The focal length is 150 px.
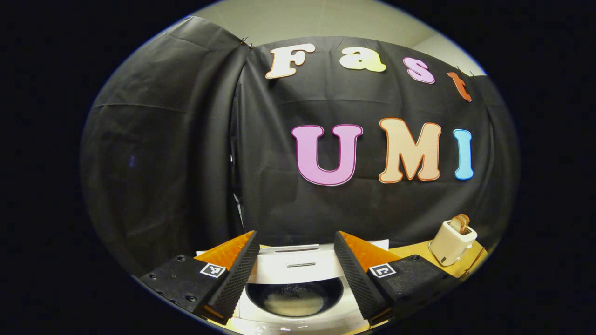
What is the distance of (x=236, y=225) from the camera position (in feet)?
2.201

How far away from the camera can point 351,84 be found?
1.713 feet

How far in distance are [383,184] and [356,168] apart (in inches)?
5.70

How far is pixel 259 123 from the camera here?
66.0 cm

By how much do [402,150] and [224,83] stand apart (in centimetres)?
87.1

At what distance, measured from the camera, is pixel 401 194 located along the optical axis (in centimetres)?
52.6

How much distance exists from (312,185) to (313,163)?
108 millimetres

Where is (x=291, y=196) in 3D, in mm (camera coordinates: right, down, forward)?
(-27, 133, 649)

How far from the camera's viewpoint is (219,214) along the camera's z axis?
0.565 m

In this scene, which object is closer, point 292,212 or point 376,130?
point 376,130

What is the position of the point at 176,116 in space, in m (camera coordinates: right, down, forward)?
(-0.402, -0.202, 0.340)

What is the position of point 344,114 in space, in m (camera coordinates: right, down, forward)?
(0.194, -0.259, 0.556)

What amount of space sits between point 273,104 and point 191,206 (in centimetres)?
62.4

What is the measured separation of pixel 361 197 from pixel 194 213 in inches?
26.58

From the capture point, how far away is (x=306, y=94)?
60.3cm

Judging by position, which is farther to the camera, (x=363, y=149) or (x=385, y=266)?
(x=363, y=149)

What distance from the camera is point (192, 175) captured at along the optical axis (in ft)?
1.470

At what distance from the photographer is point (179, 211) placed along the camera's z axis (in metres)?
0.368

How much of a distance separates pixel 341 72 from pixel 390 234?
91.4 centimetres

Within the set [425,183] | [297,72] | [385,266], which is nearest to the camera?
[385,266]

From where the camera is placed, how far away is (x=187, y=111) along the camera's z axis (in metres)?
0.384

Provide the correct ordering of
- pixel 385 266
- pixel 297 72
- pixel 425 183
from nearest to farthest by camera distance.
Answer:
pixel 385 266, pixel 425 183, pixel 297 72

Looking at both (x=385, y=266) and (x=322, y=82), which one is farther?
(x=322, y=82)
